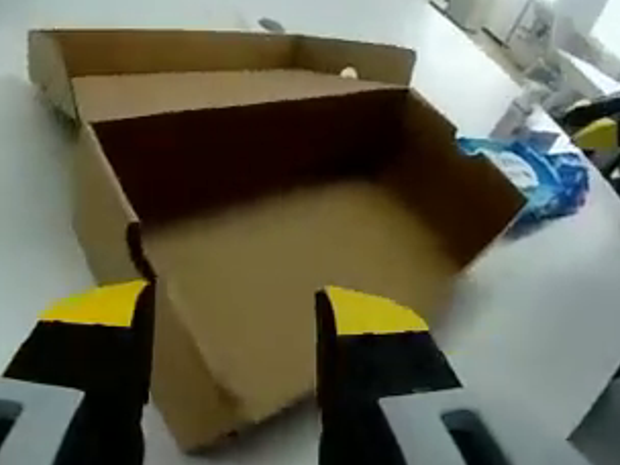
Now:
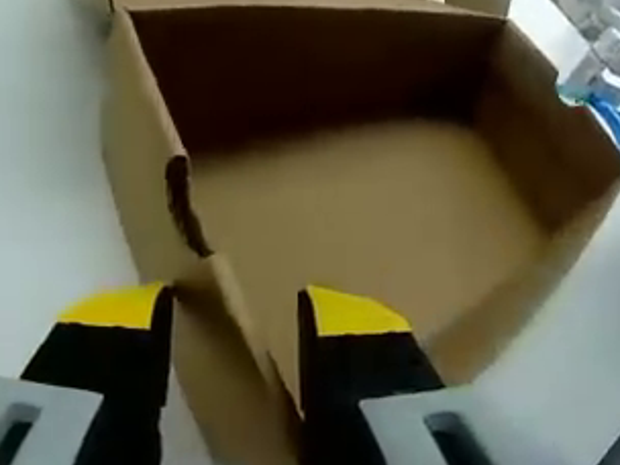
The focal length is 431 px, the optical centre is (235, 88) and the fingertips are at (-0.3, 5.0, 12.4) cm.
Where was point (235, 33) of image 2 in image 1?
[179, 126]
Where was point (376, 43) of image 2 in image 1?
[294, 124]
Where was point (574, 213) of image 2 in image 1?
[477, 252]
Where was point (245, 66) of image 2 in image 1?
[184, 153]
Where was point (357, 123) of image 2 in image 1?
[282, 191]
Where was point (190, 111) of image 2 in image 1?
[145, 192]
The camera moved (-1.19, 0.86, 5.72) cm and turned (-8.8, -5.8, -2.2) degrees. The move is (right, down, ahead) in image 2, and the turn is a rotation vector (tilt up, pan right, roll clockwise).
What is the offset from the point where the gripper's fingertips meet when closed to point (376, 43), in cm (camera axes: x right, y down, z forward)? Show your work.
Match in image 1: (294, 124)
Lens distortion: too large to triangulate
Depth by eye ≈ 23.3 cm
Right of the camera ≈ 8.0 cm
Down from the camera ≈ -2.5 cm
Offset = (right, down, depth) - fingertips = (8.0, -2.5, 23.3) - (-0.3, 5.0, 12.4) = (8.3, -7.5, 10.9) cm
Would closing now pinch that exact spot? no
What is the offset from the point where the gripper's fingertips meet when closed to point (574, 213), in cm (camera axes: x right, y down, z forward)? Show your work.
Match in image 1: (477, 252)
Lens distortion: too large to triangulate
Depth by eye ≈ 22.7 cm
Right of the camera ≈ 24.2 cm
Down from the camera ≈ 8.9 cm
Offset = (right, down, depth) - fingertips = (24.2, 8.9, 22.7) - (-0.3, 5.0, 12.4) = (24.5, 3.9, 10.3) cm
Would closing now pinch that exact spot? no
